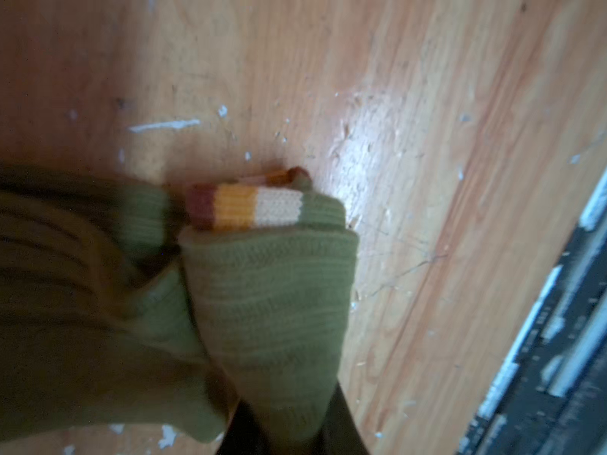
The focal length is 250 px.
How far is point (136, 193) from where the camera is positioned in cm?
7.7

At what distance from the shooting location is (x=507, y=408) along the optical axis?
16.5 cm

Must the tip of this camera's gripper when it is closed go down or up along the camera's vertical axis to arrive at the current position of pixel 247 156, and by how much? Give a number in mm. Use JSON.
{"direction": "up", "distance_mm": 70}

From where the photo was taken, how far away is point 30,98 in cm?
6.6

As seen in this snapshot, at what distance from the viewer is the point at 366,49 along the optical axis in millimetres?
83

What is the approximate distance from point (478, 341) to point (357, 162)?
110 millimetres

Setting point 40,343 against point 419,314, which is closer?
point 40,343

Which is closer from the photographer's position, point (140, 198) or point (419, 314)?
point (140, 198)

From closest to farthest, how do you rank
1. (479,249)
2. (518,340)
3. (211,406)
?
(211,406) → (479,249) → (518,340)

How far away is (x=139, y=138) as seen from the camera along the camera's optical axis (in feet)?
0.245

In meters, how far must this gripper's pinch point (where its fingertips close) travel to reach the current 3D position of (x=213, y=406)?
0.033

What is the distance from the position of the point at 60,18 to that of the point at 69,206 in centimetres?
4.8

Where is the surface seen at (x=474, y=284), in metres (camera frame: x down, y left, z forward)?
(0.024, -0.078, 0.124)

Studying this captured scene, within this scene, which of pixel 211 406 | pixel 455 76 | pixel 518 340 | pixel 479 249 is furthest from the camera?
pixel 518 340

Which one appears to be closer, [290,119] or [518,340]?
[290,119]

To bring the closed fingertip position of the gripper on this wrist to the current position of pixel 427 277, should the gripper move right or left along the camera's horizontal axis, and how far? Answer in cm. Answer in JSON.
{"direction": "right", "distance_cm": 6.1}

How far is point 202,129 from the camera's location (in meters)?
0.078

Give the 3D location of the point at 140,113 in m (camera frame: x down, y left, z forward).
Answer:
(-0.032, 0.049, 0.073)

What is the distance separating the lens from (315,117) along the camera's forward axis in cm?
8.5

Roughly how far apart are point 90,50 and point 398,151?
0.101 m

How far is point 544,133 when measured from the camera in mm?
109

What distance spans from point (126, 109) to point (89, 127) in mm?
12

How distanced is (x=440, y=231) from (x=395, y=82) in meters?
0.059

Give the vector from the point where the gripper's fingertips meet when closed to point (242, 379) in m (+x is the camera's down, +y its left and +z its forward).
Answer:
(-0.014, 0.008, -0.033)

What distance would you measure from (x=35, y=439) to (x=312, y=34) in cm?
17.2

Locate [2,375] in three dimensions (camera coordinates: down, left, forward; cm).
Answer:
(4.6, 9.9, 7.9)

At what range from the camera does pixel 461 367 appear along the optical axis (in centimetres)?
13.9
